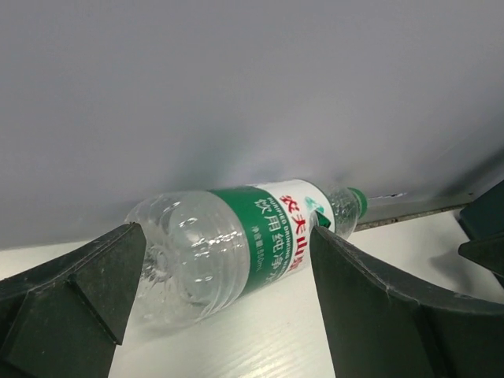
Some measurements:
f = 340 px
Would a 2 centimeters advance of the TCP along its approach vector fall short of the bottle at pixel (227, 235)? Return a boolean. false
